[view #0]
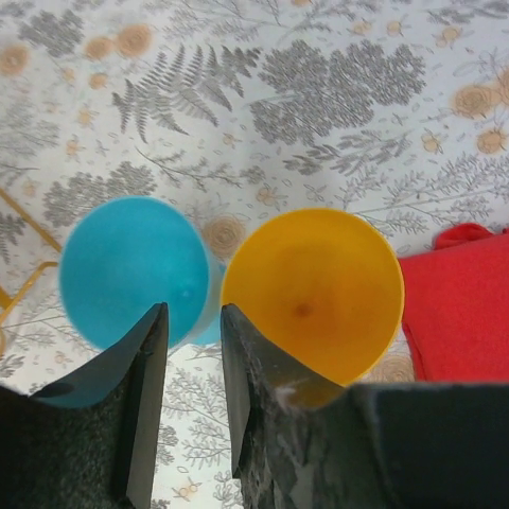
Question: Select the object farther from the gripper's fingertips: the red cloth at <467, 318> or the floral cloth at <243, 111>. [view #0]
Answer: The floral cloth

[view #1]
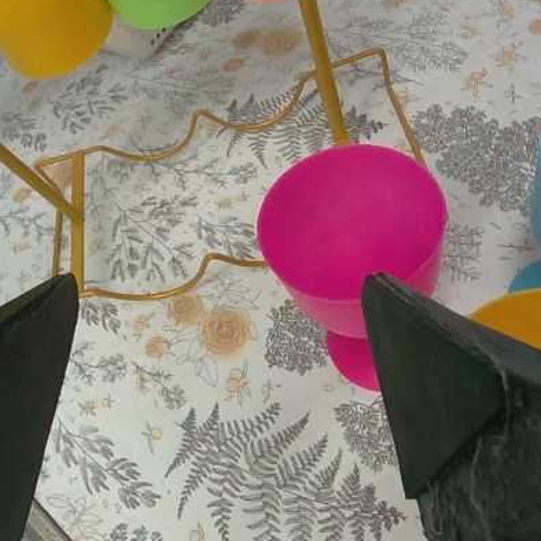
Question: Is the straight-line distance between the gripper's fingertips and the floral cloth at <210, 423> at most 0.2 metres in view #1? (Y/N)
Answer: N

